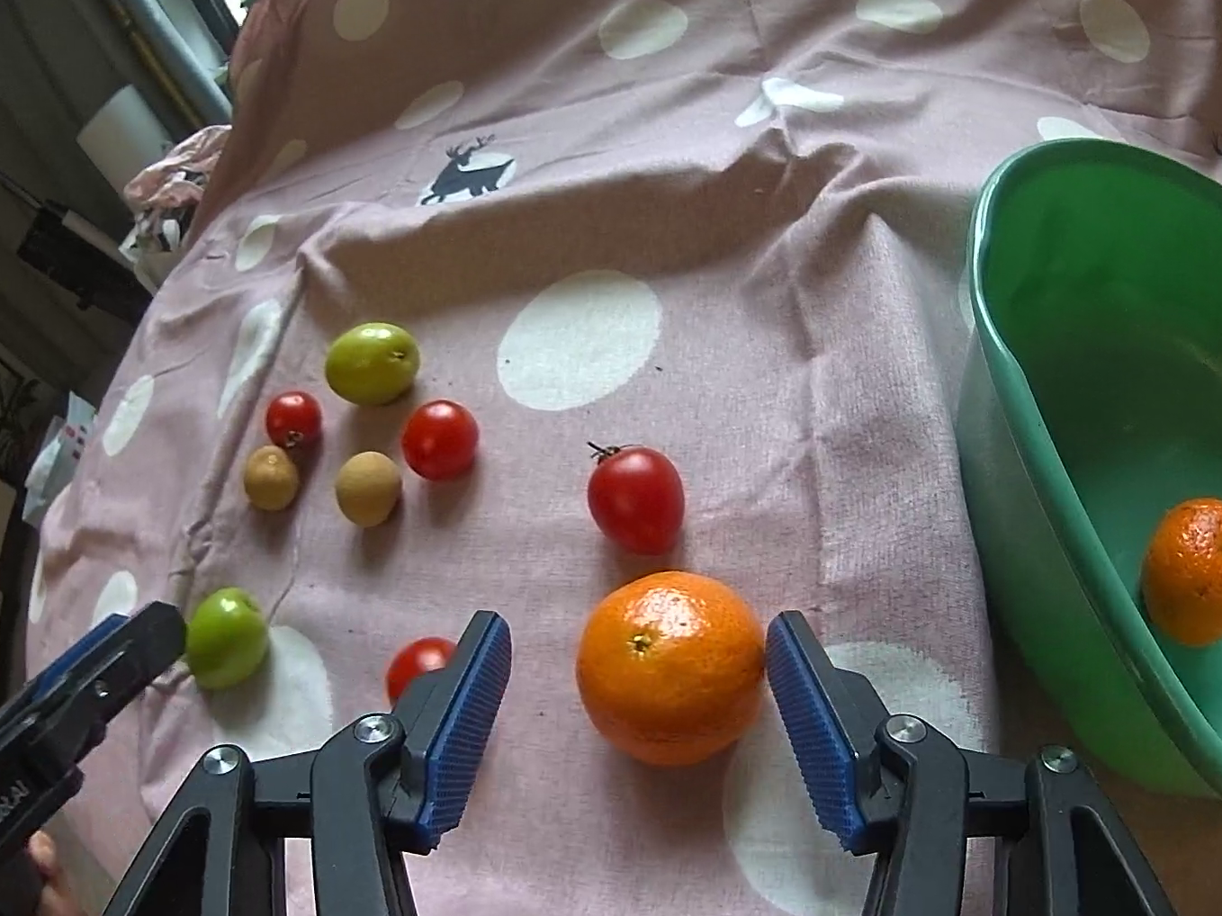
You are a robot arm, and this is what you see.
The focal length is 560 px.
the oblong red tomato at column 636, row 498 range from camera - 15.0 centimetres
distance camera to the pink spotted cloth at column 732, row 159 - 19.5 centimetres
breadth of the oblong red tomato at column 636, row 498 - 2.7 centimetres
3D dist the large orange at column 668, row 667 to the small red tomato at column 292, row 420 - 19.3 centimetres
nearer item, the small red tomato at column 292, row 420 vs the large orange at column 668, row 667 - the large orange
